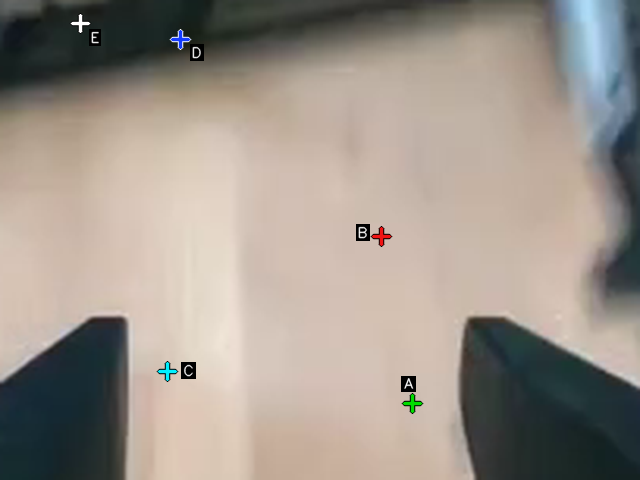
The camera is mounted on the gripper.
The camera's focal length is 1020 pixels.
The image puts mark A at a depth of 19 in.
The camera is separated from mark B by 21 in.
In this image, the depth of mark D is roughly 24 in.
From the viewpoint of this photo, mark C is 20 in away.
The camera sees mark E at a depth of 25 in.
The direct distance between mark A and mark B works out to 4 in.
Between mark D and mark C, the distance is 9 in.
